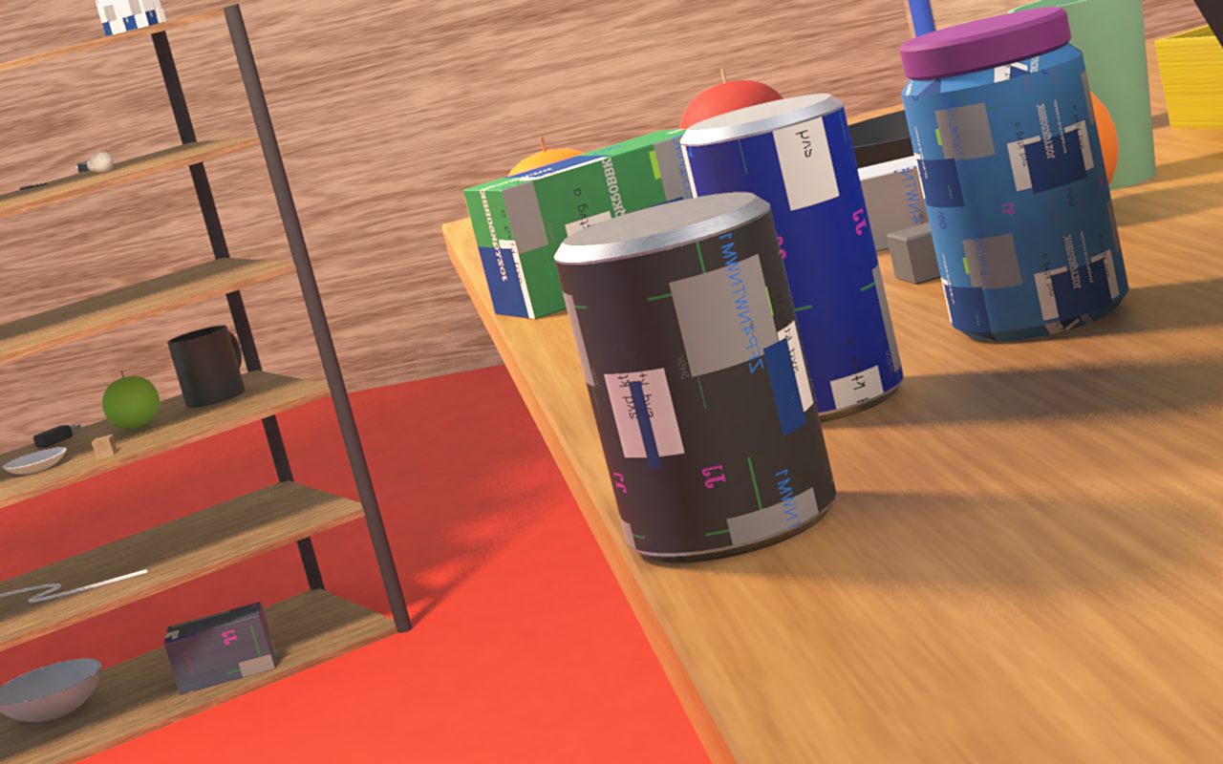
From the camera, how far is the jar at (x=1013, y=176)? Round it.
88 cm.
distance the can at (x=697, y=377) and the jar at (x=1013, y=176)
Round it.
25 cm.
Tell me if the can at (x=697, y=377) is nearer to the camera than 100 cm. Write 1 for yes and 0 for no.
1
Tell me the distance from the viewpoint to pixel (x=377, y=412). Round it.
424 cm.
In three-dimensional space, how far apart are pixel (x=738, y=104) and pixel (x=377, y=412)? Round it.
280 cm.
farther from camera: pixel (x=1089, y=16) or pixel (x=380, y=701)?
Pixel (x=380, y=701).
